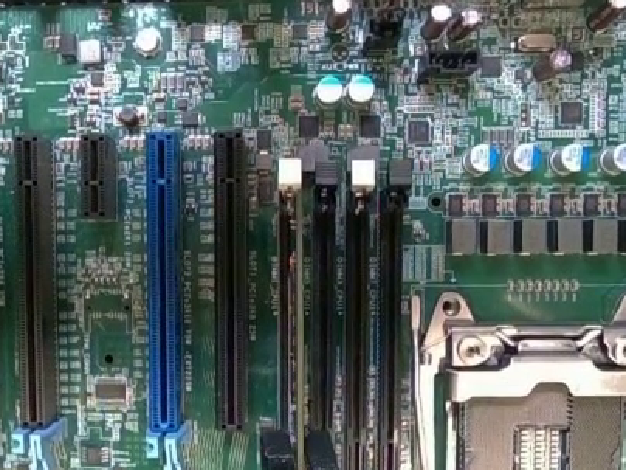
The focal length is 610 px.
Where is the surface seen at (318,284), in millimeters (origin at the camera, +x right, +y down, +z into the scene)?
(1, 15, 188)

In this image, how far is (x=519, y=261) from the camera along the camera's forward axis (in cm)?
19.5

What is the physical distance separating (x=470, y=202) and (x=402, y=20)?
58 mm

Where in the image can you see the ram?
[298, 365]

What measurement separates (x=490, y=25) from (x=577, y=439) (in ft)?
0.426

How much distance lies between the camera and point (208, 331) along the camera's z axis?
0.623 ft

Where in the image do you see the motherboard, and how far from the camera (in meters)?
(126, 365), 0.188 meters

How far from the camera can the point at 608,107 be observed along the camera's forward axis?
0.649ft

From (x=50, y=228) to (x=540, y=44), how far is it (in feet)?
0.527

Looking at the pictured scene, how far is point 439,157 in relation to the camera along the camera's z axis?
0.194 m

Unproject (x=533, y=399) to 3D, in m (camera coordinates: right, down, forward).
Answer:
(0.067, 0.051, 0.192)

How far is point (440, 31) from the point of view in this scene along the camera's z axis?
0.622 feet

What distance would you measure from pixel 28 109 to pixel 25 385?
3.41 inches

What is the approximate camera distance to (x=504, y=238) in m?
0.190

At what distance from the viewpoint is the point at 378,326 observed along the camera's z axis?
19.1cm

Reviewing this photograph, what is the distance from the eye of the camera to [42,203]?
181 millimetres
